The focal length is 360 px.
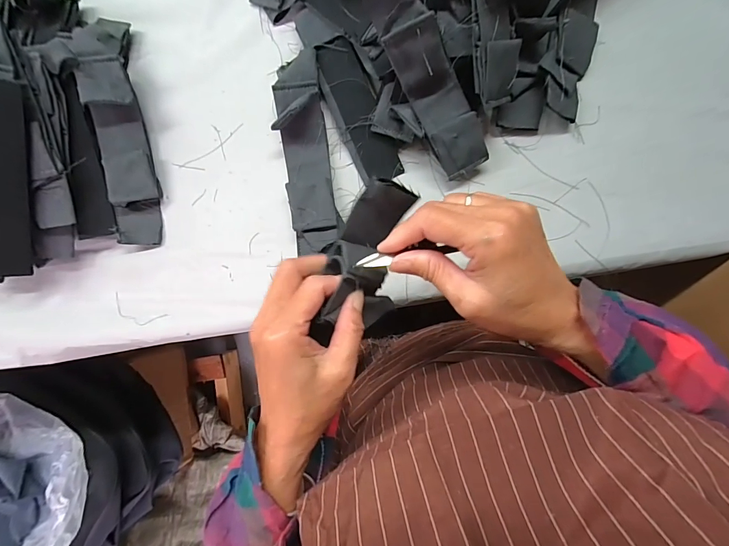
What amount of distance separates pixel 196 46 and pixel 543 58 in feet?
1.230

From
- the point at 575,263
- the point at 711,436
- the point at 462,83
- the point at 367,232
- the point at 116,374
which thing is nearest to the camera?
the point at 711,436

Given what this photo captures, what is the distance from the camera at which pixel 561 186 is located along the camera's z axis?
367mm

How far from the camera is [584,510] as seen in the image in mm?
171

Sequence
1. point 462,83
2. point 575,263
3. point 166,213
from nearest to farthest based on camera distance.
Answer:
point 462,83
point 575,263
point 166,213

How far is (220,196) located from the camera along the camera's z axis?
40.3 cm

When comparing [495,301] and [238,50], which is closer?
[495,301]

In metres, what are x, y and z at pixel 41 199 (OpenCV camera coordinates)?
(-0.330, -0.076, 0.373)

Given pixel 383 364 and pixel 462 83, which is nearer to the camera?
pixel 462 83

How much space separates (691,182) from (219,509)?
512mm

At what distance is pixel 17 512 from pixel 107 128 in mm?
751

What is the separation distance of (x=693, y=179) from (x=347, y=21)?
1.240 ft

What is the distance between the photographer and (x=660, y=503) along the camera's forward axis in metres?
0.151

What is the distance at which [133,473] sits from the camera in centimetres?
72.5

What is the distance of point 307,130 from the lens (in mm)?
379

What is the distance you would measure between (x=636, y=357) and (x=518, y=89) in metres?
0.272

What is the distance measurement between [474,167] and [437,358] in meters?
0.192

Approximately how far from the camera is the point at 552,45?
34.4 centimetres

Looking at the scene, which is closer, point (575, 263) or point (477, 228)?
point (477, 228)

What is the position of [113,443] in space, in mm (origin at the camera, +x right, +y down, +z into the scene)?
(-475, 323, 705)

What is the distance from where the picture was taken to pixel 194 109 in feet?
1.336

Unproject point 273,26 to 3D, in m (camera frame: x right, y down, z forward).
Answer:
(-0.100, -0.275, 0.396)

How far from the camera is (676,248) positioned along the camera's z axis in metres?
0.352
